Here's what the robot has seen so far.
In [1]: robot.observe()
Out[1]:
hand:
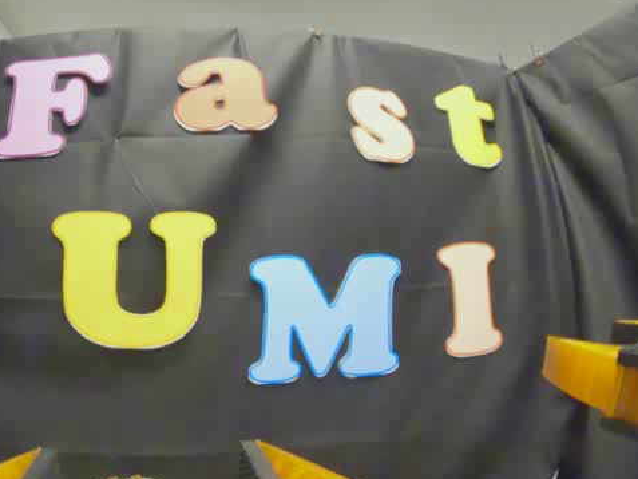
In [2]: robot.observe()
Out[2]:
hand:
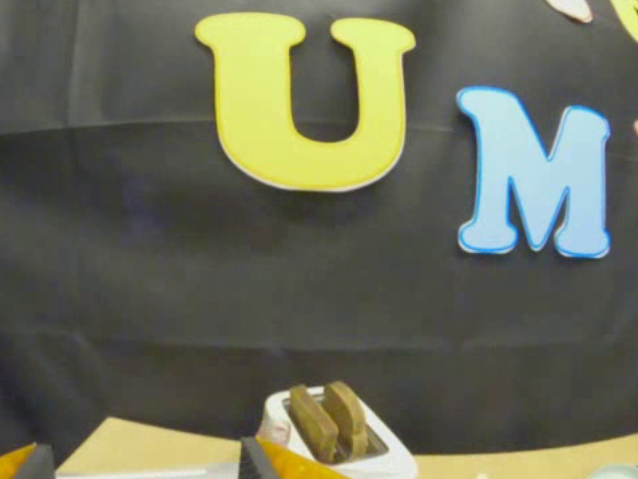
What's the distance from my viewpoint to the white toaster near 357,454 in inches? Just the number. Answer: 17.7
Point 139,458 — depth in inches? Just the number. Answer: 23.4
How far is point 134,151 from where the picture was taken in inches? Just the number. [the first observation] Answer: 38.1
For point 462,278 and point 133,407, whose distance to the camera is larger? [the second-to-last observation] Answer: point 462,278
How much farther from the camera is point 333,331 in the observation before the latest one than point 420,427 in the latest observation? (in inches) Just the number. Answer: 8.9
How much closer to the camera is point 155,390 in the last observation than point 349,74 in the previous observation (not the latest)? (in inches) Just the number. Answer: 19.3
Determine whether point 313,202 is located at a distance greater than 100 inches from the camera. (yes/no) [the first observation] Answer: No.
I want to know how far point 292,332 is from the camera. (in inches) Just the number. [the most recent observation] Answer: 28.5
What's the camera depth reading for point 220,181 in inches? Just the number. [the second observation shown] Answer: 27.1
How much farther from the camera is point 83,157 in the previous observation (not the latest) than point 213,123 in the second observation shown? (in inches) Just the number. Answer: 9.8
